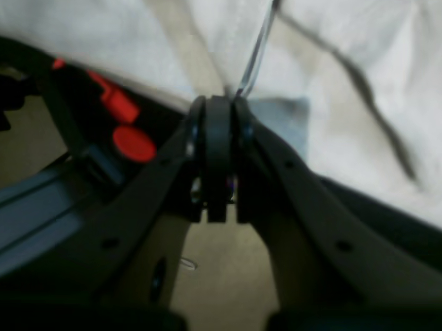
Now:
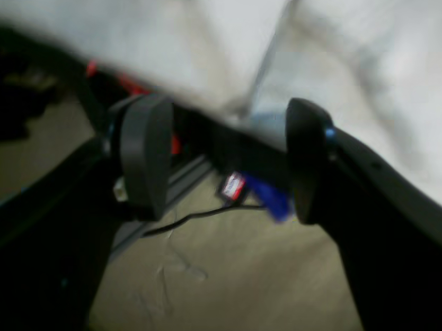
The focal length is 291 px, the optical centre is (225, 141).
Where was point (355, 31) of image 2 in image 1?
[351, 27]
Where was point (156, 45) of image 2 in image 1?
[134, 43]
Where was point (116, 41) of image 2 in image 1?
[91, 38]
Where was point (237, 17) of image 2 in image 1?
[221, 11]
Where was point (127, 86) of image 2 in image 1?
[105, 88]
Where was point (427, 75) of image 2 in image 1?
[430, 76]
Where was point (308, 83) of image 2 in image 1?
[300, 84]
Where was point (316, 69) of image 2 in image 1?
[308, 69]
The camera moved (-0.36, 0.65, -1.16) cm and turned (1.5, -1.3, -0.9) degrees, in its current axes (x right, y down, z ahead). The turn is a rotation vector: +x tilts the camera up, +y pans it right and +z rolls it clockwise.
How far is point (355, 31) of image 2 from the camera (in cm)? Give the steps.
Match in image 1: (351, 27)
Lens distortion: small
Corrected for the turn = (351, 27) rotated by (-1.5, 1.3, 0.9) degrees = (359, 37)
Parallax in y = 37 - 31 = 6 px, too small to triangulate
Estimated depth ≈ 11.8 cm
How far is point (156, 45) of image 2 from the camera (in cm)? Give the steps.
Match in image 1: (134, 43)
Lens distortion: small
Corrected for the turn = (134, 43) rotated by (-1.5, 1.3, 0.9) degrees = (143, 51)
Parallax in x = 143 - 156 = -13 px
Pixels from centre = 143 - 225 = -82 px
Depth = (focal length · move right - pixels from centre · move ahead) / parallax = (291 · (-0.36) - (-82) · (-1.16)) / (-13) = (-104.76 - 95.12) / (-13) = -199.88 / (-13) = 15.4 cm
